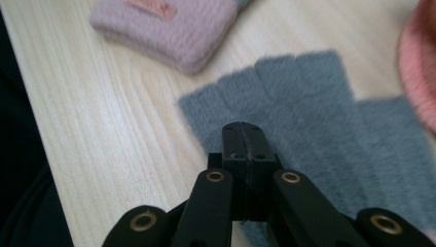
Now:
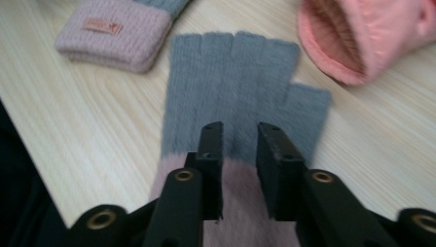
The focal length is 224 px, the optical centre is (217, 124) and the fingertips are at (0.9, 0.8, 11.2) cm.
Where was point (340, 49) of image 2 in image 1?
out of view
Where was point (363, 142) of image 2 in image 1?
out of view
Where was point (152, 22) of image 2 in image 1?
[215, 10]
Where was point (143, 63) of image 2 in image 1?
[195, 65]
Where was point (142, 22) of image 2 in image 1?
[202, 8]
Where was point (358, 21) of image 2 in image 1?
out of view
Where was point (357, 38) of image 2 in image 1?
out of view
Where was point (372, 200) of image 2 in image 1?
out of view
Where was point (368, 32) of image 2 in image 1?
out of view
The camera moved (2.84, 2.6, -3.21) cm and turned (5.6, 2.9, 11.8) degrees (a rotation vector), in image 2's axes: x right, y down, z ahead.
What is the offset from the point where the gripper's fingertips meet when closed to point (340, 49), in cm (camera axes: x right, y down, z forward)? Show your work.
Match in image 1: out of view, so can't triangulate
Estimated depth ≈ 14.5 cm
Right of the camera = (x − centre x) × depth ÷ focal length = (340 − 217) × 14.5 ÷ 224 = 8.0 cm
Down from the camera = (y − centre y) × depth ÷ focal length = (49 − 124) × 14.5 ÷ 224 = -4.9 cm
Offset = (right, down, depth) − fingertips = (8.0, -4.9, 14.5) − (0.9, 0.8, 11.2) = (7.1, -5.7, 3.3) cm
Between the fingers? no
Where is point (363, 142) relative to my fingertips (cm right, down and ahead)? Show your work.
Match in image 1: out of view, so can't triangulate
Estimated depth ≈ 13.9 cm
Right of the camera = (x − centre x) × depth ÷ focal length = (363 − 217) × 13.9 ÷ 224 = 9.1 cm
Down from the camera = (y − centre y) × depth ÷ focal length = (142 − 124) × 13.9 ÷ 224 = 1.1 cm
Offset = (right, down, depth) − fingertips = (9.1, 1.1, 13.9) − (0.9, 0.8, 11.2) = (8.2, 0.3, 2.7) cm
Between the fingers? no
